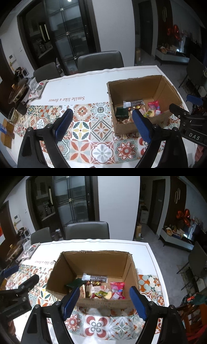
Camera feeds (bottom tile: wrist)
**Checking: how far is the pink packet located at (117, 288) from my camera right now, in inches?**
11.3 inches

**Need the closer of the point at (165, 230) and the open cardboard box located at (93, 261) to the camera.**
the open cardboard box located at (93, 261)

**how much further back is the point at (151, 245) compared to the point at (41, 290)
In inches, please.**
57.5 inches

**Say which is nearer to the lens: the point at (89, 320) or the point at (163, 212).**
the point at (89, 320)

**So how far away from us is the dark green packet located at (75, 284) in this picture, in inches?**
11.2 inches

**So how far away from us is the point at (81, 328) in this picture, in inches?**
8.5 inches

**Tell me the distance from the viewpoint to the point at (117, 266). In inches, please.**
11.6 inches

